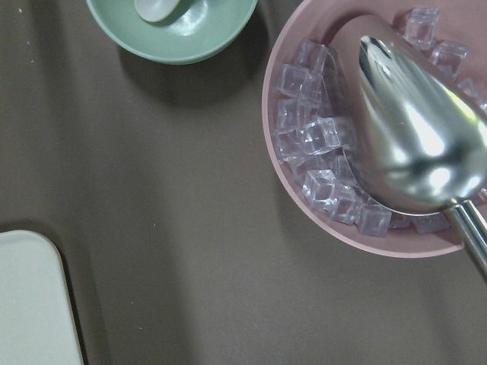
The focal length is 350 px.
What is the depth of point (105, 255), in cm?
32.5
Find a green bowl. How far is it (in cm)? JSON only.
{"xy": [200, 26], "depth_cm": 31.4}
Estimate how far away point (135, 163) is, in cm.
32.2
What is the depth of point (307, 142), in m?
0.27
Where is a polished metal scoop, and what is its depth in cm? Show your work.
Position in the image: (413, 132)
Edge pixels: (373, 197), (465, 95)
Apparent span = sqrt((465 - 373)**2 + (197 - 95)**2) = 137 px
Real span ~ 8.9 cm
Depth = focal length * real span / apparent span = 350 * 8.9 / 137 = 22.7 cm
